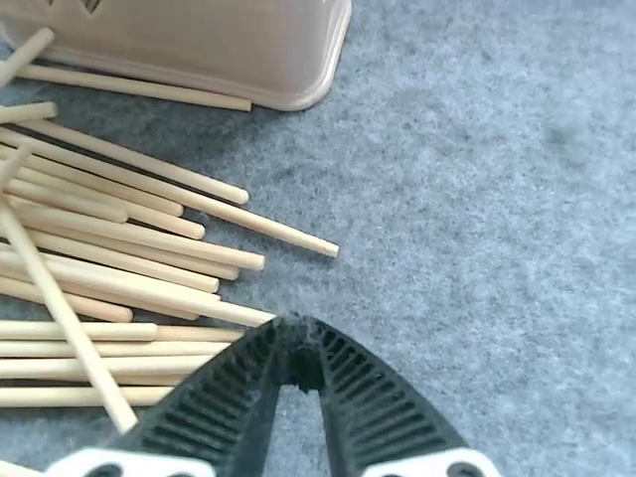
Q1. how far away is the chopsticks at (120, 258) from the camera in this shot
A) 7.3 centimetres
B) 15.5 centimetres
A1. B)

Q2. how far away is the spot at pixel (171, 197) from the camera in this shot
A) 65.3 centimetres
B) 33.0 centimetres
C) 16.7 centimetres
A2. C)

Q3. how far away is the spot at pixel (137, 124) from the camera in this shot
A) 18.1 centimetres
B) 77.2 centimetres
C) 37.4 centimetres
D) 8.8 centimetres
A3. A)

